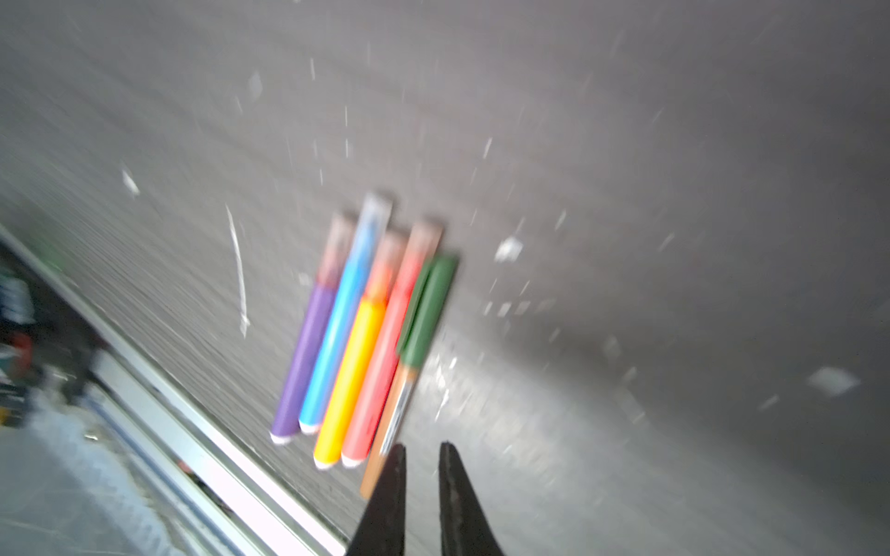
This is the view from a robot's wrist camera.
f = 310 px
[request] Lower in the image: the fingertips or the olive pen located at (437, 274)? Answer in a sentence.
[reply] The fingertips are lower in the image.
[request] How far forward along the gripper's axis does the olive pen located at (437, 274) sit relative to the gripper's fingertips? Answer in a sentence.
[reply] The forward offset of the olive pen located at (437, 274) from the gripper's fingertips along the gripper's pointing direction is 79 millimeters.
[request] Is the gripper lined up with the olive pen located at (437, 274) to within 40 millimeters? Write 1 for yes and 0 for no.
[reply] 1
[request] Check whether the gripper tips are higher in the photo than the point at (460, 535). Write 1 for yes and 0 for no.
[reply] 1.
